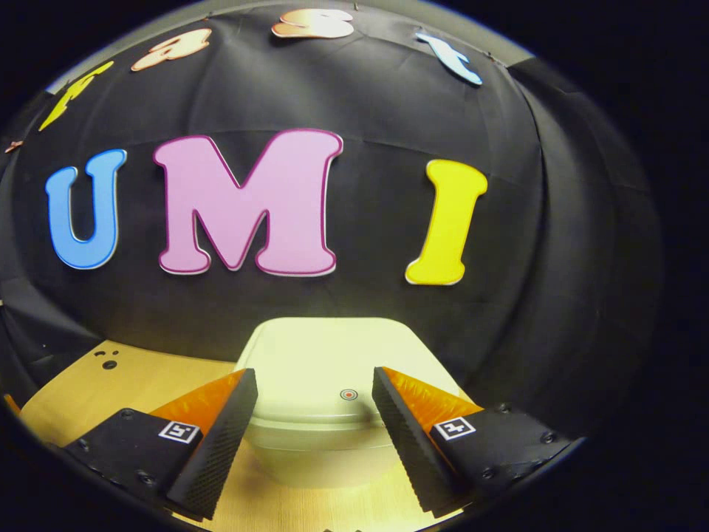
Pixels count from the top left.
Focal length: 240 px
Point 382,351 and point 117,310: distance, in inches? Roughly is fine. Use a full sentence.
Point 382,351 and point 117,310 are 26 in apart.
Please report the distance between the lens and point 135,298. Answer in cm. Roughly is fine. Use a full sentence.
The camera is separated from point 135,298 by 37 cm.
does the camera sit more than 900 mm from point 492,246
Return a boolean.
False
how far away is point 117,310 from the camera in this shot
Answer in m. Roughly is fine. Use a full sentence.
Point 117,310 lies at roughly 0.37 m from the camera.
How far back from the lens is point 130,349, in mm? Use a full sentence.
The z-distance from the camera to point 130,349 is 456 mm.
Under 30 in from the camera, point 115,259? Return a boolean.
True
